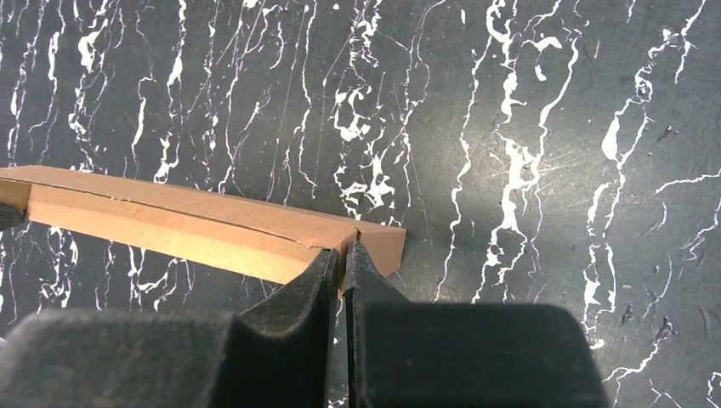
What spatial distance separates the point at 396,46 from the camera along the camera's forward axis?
0.282m

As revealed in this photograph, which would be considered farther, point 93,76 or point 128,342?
point 93,76

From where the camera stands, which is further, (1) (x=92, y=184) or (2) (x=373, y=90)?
(2) (x=373, y=90)

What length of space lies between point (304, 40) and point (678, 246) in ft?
1.004

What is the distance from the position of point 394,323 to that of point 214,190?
1.107 ft

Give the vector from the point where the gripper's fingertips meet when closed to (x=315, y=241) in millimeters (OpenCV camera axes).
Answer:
(-12, -3, 6)

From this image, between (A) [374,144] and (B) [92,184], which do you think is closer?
(B) [92,184]

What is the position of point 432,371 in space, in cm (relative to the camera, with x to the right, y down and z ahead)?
(0.6, 1.3, 3.0)

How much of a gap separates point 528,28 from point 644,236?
158 millimetres

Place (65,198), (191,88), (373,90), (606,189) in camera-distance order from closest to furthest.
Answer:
(65,198), (606,189), (373,90), (191,88)

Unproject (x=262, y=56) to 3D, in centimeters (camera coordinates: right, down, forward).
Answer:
(-8.6, -13.2, 32.1)

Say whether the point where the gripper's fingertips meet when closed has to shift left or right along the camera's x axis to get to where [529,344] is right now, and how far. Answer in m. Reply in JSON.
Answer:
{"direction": "right", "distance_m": 0.022}

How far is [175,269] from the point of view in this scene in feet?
1.170

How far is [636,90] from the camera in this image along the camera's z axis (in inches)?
9.19

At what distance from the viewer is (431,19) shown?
27.3 cm

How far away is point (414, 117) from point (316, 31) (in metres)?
0.112

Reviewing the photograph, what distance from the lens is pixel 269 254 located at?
162mm

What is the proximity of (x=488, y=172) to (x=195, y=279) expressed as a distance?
0.917 ft

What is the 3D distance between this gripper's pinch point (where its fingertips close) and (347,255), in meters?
0.003

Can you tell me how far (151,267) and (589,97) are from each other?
404 mm

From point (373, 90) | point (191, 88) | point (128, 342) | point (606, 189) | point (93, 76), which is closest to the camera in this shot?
point (128, 342)

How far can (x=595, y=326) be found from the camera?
0.244 metres

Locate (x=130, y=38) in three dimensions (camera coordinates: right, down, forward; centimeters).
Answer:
(-23.4, -17.1, 36.9)

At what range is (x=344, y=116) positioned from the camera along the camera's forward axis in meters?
0.297

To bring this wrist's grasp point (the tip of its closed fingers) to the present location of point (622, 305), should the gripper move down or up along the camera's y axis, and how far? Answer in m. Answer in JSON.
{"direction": "down", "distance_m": 0.046}

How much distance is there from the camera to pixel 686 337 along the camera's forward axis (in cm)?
22.8

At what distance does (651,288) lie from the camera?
0.233 metres
